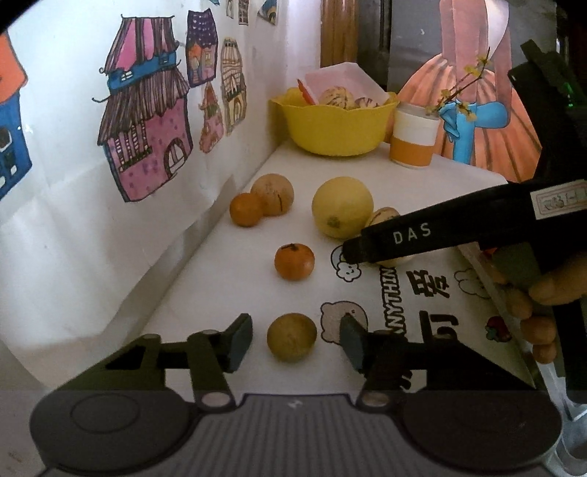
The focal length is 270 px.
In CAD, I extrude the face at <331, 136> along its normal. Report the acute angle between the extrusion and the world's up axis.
about 65 deg
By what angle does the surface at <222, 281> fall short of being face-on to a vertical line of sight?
about 0 deg
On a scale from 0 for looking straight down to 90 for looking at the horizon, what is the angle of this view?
about 54 deg
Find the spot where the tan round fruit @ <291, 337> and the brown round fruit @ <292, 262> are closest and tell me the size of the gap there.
about 2 inches
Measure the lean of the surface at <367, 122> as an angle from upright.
about 22 deg
